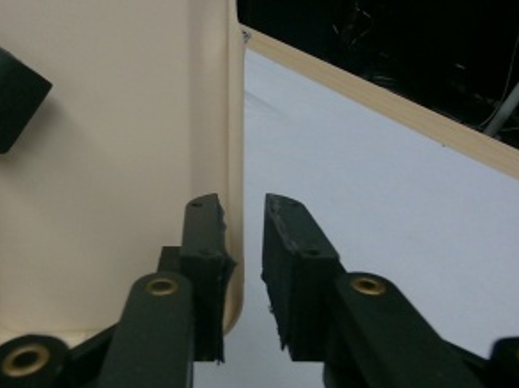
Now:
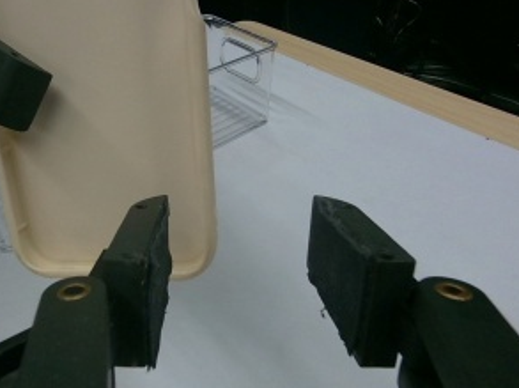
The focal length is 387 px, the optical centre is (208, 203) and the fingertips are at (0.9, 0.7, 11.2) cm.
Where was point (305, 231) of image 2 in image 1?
[260, 229]
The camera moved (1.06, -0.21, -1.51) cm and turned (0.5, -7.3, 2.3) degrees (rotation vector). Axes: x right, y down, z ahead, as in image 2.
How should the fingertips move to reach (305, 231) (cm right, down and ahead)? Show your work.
Match in image 1: (260, 229)
Lens distortion: small
Without the rotation = (260, 229) rotated by (-0.5, 7.3, -2.3) degrees = (313, 230)
Parallax in x = 313 - 305 = 8 px, too small to triangulate
Estimated depth: about 26.4 cm
Right of the camera = (x - centre x) * depth / focal length = (305 - 208) * 26.4 / 387 = 6.6 cm
Down from the camera = (y - centre y) * depth / focal length = (231 - 203) * 26.4 / 387 = 1.9 cm
From the fingertips = (right, down, depth) - fingertips = (6.6, 1.9, 26.4) - (0.9, 0.7, 11.2) = (5.7, 1.2, 15.2) cm
Would the fingertips close on that exact spot? no
